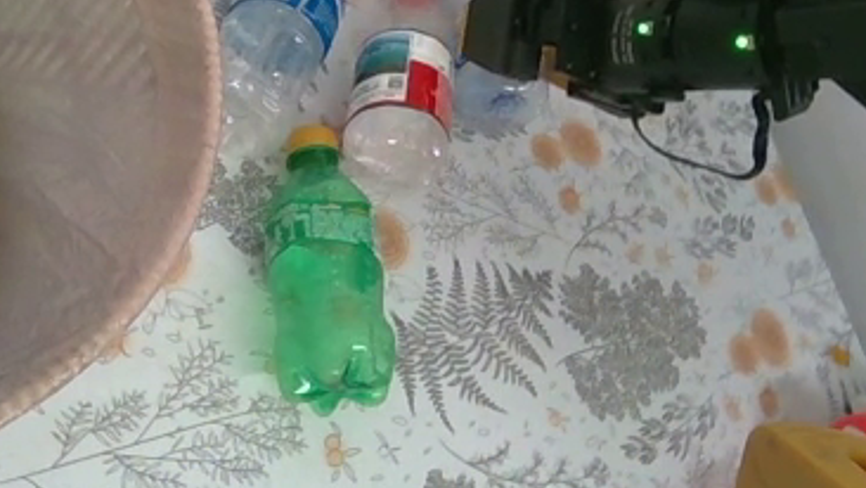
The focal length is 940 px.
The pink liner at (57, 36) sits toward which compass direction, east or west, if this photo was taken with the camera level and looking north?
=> west
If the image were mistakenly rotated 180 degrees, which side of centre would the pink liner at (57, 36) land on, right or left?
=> right
